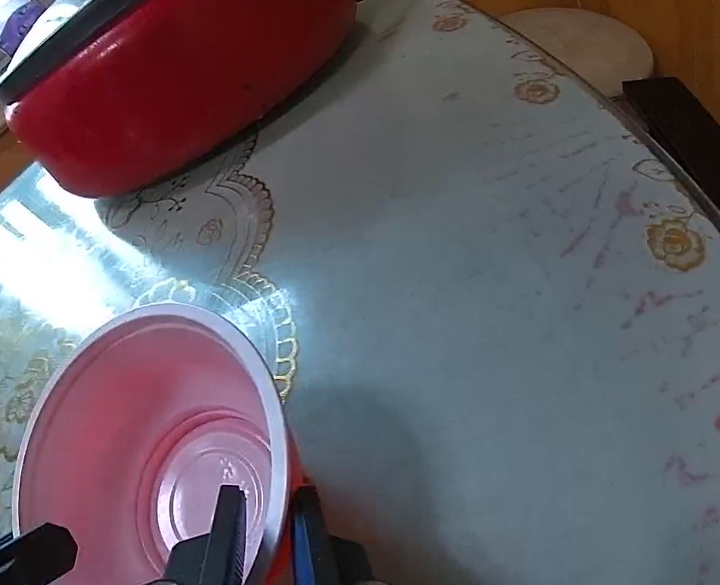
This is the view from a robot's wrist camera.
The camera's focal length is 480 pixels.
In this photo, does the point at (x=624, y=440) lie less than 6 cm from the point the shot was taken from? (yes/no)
No
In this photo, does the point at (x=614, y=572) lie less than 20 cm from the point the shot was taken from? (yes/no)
Yes
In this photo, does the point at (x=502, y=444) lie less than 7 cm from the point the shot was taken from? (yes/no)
No
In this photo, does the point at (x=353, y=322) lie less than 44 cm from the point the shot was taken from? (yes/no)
Yes
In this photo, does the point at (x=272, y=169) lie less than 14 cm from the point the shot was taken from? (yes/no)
No
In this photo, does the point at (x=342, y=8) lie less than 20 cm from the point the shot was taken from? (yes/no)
No
